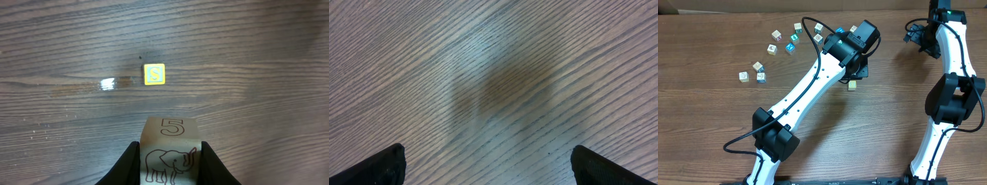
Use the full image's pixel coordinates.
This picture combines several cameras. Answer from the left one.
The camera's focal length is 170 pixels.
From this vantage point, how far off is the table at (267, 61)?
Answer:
311 mm
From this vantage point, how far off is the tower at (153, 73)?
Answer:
245 mm
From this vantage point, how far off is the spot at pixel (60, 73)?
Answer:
248 mm
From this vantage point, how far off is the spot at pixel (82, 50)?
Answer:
247 mm
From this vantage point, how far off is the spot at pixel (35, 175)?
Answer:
270 mm
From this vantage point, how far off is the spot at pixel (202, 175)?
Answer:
77 mm
